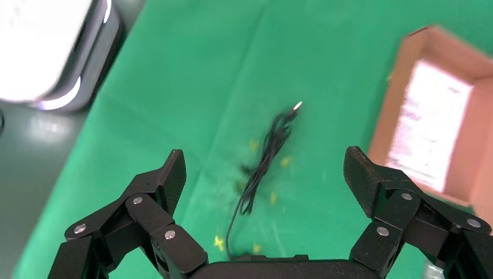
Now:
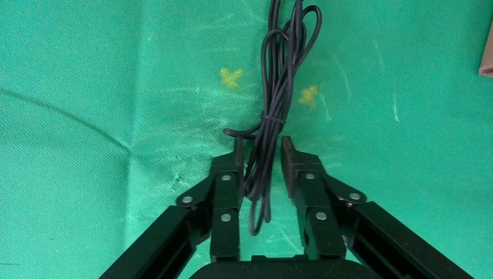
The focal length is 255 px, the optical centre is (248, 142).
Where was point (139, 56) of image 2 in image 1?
[219, 129]
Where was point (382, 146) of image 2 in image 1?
[315, 192]
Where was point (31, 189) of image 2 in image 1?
hidden
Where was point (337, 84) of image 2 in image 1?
[298, 158]
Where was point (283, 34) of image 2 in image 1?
[279, 133]
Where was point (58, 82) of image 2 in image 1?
[185, 131]
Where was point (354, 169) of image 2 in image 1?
[300, 200]
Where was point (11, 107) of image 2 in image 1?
[163, 137]
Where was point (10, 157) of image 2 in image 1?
[155, 157]
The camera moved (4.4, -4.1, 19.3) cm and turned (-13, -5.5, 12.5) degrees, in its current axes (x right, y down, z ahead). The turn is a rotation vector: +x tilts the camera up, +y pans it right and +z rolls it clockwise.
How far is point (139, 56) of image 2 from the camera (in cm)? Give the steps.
Same point in image 1: (219, 129)
Lens distortion: small
Without the rotation = (219, 129) rotated by (13, 5.5, -12.5) degrees = (234, 74)
Parallax in x = 234 - 139 = 95 px
Pixels from centre = 234 - 248 = -14 px
Depth = (focal length * move right - pixels from centre * move ahead) / parallax = (255 * 4.4 - (-14) * 19.3) / 95 = (1122 - (-270.2)) / 95 = 1392.2 / 95 = 14.7 cm
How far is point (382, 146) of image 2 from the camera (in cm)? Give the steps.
Same point in image 1: (315, 192)
Lens distortion: small
Without the rotation = (315, 192) rotated by (13, 5.5, -12.5) degrees = (344, 116)
Parallax in x = 344 - 382 = -38 px
Pixels from centre = 344 - 248 = 96 px
Depth = (focal length * move right - pixels from centre * move ahead) / parallax = (255 * 4.4 - 96 * 19.3) / (-38) = (1122 - 1852.8) / (-38) = -730.8 / (-38) = 19.2 cm
